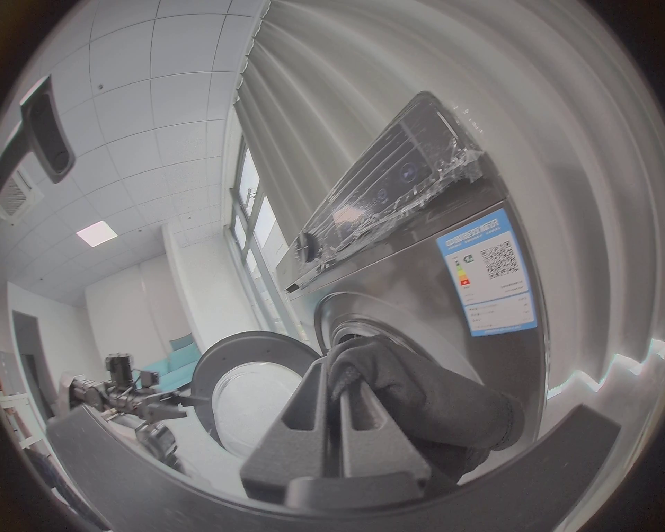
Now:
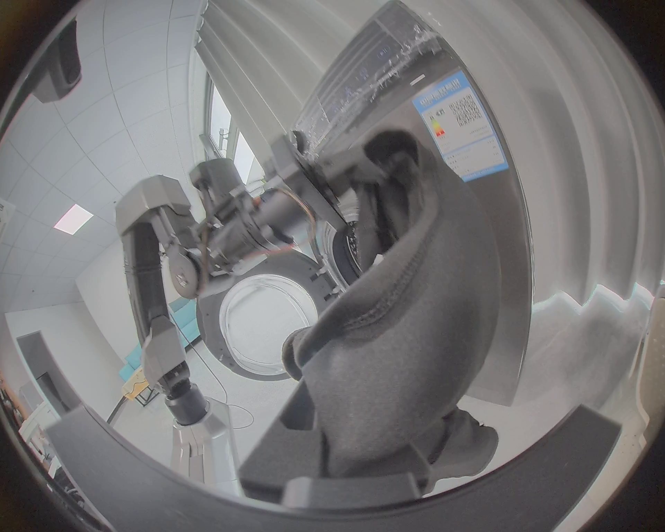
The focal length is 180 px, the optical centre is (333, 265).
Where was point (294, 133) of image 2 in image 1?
[306, 236]
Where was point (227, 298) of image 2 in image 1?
[222, 378]
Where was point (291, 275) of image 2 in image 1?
[289, 364]
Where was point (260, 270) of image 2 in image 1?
[260, 358]
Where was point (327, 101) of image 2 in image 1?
[341, 215]
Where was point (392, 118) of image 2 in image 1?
[411, 254]
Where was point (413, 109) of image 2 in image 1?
[436, 250]
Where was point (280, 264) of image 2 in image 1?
[279, 353]
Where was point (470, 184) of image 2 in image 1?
[490, 338]
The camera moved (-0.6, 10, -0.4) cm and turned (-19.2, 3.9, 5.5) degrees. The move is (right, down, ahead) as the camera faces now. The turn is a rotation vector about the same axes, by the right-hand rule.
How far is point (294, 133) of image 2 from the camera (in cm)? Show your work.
Same point in image 1: (306, 236)
Lens distortion: too large to triangulate
Estimated depth ≈ 29.0 cm
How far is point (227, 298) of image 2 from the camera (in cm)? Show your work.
Same point in image 1: (222, 378)
Lens distortion: too large to triangulate
Estimated depth ≈ 45.9 cm
